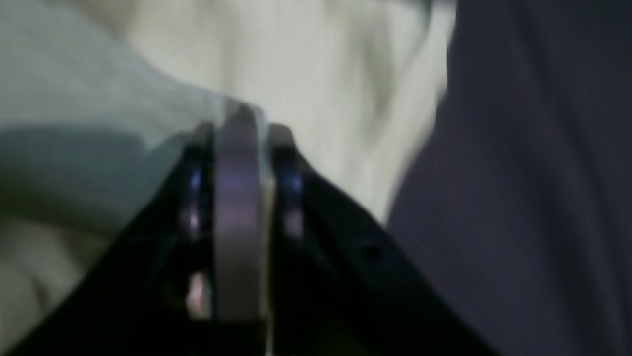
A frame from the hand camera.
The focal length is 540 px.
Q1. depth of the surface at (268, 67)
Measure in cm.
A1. The camera is 19.2 centimetres from the surface at (268, 67).

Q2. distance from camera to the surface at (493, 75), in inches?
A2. The surface at (493, 75) sits about 9.2 inches away.

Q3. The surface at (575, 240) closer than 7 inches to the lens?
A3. no

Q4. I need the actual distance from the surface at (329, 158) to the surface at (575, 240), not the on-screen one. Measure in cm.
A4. 13.9 centimetres

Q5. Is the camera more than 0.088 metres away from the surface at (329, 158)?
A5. yes

